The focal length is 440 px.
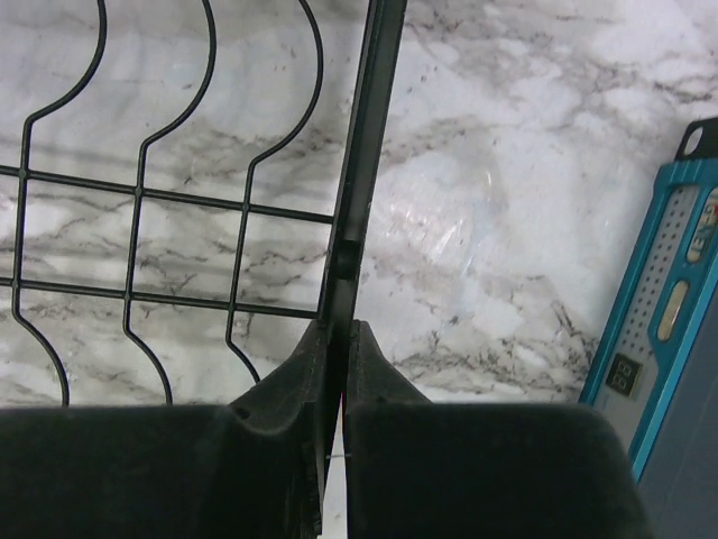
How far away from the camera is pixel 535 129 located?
0.19 meters

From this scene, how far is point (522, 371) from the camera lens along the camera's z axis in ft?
0.68

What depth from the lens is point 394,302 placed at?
19.2 centimetres

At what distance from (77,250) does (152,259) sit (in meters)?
0.03

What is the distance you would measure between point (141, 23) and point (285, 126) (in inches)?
2.46

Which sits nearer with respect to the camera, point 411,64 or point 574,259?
point 411,64

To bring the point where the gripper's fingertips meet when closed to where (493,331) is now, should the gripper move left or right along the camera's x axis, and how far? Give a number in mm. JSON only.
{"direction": "right", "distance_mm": 66}

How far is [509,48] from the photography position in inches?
7.19

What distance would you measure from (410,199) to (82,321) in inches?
5.58

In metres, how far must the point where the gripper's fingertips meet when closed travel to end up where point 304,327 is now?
0.04

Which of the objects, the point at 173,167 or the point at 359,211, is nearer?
the point at 359,211

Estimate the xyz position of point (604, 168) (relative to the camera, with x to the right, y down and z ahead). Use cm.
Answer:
(11.0, -4.7, 19.8)

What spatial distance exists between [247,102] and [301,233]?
55 mm

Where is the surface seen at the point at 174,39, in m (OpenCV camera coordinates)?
(-0.070, -0.087, 0.162)

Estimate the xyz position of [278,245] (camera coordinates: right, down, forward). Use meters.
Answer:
(-0.034, -0.011, 0.181)

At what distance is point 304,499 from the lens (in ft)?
0.25

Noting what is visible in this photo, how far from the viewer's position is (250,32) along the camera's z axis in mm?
166

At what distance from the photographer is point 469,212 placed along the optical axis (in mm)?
191

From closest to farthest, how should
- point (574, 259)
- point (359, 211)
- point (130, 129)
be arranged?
point (359, 211) < point (130, 129) < point (574, 259)

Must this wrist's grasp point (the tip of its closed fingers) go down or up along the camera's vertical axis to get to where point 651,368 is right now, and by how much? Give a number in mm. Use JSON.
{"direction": "down", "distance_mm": 20}

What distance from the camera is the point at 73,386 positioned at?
0.18 m

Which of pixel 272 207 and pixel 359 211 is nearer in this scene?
pixel 359 211

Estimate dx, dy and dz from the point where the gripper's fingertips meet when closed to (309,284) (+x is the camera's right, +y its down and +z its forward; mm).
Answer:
(-17, -14, 36)

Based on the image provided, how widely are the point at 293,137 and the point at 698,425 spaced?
0.20 meters

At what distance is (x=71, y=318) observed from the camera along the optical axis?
17.3 centimetres

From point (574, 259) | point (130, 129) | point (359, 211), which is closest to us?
point (359, 211)

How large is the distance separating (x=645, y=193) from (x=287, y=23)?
0.574ft
